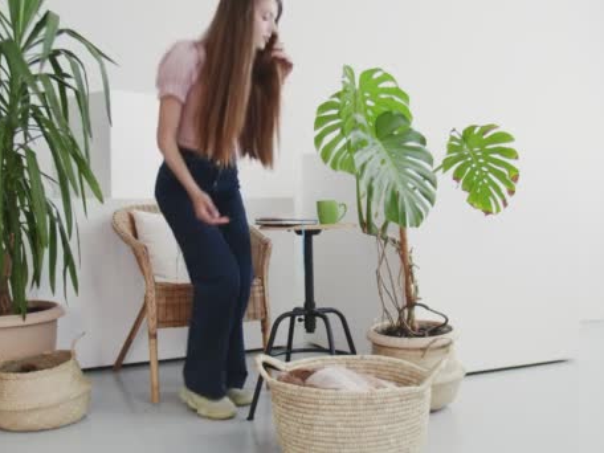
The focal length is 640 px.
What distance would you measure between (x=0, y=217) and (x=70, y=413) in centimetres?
65

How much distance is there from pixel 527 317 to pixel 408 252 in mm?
737

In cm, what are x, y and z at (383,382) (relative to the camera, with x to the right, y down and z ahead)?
(21, 41, 171)

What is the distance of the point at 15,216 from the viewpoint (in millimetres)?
1924

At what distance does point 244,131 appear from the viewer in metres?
2.04

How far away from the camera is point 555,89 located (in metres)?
3.96

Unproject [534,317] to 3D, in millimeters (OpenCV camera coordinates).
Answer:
(928, 363, 2625)

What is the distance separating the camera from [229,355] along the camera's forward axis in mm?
2159

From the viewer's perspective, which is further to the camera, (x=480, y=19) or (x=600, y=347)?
(x=480, y=19)

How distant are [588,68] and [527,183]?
1711mm

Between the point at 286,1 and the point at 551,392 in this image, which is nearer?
the point at 551,392

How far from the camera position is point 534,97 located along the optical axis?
13.0 feet

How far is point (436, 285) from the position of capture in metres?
2.43

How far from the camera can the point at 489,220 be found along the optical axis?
8.30ft

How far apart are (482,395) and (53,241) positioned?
1535 millimetres

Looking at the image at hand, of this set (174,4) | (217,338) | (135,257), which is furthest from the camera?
(174,4)

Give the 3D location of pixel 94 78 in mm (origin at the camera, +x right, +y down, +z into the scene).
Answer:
(-1134, -808, 3473)

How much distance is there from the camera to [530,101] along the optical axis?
3.96 meters

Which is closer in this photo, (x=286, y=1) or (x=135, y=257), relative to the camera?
(x=135, y=257)

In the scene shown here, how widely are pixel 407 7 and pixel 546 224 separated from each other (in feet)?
6.15

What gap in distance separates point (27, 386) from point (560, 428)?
1.58 metres

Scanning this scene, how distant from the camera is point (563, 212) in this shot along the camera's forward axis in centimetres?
269

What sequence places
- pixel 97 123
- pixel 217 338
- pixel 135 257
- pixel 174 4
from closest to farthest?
pixel 217 338
pixel 135 257
pixel 97 123
pixel 174 4
